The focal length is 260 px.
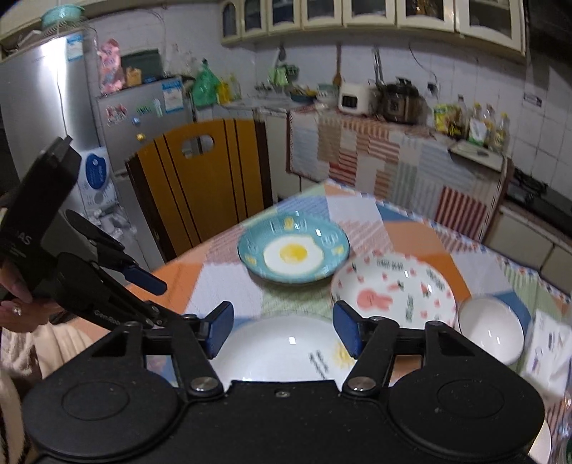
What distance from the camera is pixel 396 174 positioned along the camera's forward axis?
1.30 meters

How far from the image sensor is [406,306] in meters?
0.38

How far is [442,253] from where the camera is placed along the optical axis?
482 millimetres

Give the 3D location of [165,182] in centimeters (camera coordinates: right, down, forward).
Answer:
(-30.4, -17.1, 63.6)

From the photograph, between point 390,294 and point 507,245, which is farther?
point 507,245

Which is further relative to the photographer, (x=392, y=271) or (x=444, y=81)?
(x=444, y=81)

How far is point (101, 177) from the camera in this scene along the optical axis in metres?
1.33

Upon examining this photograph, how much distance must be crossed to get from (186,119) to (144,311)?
1.33 metres

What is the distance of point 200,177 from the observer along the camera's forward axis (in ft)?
2.30

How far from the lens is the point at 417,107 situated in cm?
128.9

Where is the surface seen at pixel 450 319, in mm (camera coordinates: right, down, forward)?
(245, 105, 322)

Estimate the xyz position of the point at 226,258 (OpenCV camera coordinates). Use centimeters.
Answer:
(-10.7, 2.0, 50.8)

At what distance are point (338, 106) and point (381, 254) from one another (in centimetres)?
145.2

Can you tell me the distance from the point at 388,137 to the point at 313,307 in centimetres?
117.6

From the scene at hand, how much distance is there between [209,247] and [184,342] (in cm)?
47.6

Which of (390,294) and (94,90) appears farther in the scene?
(94,90)

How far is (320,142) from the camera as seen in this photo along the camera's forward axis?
5.173ft

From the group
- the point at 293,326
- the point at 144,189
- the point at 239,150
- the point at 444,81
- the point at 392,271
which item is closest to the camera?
the point at 293,326

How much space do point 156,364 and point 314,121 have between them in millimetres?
1586

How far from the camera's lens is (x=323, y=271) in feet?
1.46

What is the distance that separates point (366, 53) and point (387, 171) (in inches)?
35.99

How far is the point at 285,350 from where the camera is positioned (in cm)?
32.2

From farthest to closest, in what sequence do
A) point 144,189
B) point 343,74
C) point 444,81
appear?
point 343,74 > point 444,81 > point 144,189
